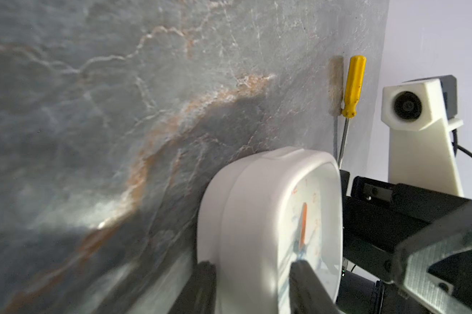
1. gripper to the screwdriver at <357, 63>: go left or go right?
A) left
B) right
B
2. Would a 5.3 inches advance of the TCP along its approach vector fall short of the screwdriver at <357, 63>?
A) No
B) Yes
B
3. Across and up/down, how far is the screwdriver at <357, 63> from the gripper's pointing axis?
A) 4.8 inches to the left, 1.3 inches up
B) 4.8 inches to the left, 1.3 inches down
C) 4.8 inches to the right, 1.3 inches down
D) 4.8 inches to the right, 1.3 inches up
D
